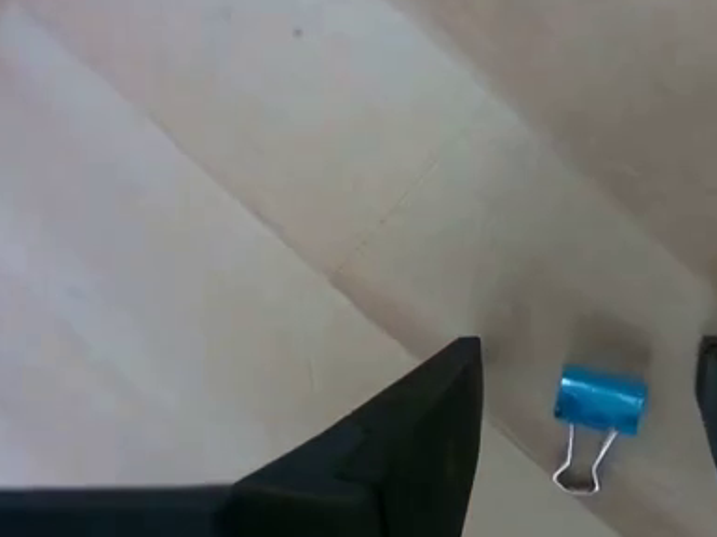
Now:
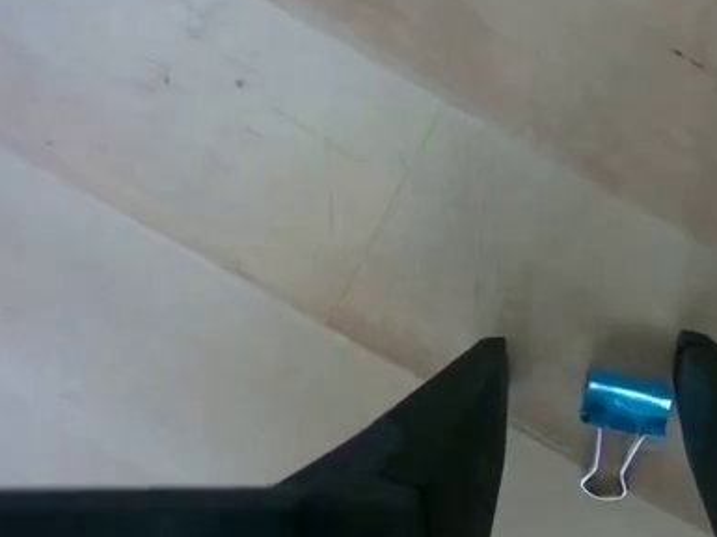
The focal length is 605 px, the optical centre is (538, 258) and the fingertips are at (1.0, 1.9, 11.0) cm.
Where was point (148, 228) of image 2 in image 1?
[179, 154]
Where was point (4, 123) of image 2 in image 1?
[66, 27]
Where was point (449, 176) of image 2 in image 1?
[477, 165]
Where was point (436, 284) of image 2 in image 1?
[441, 266]
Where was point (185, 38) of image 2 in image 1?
out of view
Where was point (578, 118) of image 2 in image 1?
[612, 136]
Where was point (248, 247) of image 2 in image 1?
[271, 192]
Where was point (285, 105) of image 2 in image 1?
[337, 64]
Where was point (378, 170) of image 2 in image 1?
[411, 146]
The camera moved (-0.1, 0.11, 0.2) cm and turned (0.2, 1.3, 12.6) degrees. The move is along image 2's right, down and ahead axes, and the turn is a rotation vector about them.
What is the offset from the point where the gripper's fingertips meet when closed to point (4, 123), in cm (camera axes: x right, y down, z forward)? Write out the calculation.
In image 1: (66, 27)
Lens distortion: small, but the point shifts too little to triangulate reliably
Depth ≈ 10.1 cm
Right of the camera = (x - centre x) * depth / focal length = (4 - 538) * 10.1 / 605 = -8.9 cm
Down from the camera = (y - centre y) * depth / focal length = (123 - 258) * 10.1 / 605 = -2.3 cm
Offset = (right, down, depth) - fingertips = (-8.9, -2.3, 10.1) - (1.0, 1.9, 11.0) = (-9.9, -4.2, -0.9) cm
Would the fingertips close on that exact spot? no
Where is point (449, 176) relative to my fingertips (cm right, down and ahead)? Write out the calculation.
In image 1: (477, 165)
Lens distortion: small
With the camera's turn undone = (477, 165) rotated by (-0.2, -1.3, -12.6) degrees = (445, 184)
Shift in y = 184 - 176 = 8 px, too small to triangulate
Depth ≈ 10.1 cm
Right of the camera = (x - centre x) * depth / focal length = (449 - 538) * 10.1 / 605 = -1.5 cm
Down from the camera = (y - centre y) * depth / focal length = (176 - 258) * 10.1 / 605 = -1.4 cm
Offset = (right, down, depth) - fingertips = (-1.5, -1.4, 10.1) - (1.0, 1.9, 11.0) = (-2.5, -3.3, -0.9) cm
Would the fingertips close on that exact spot? no
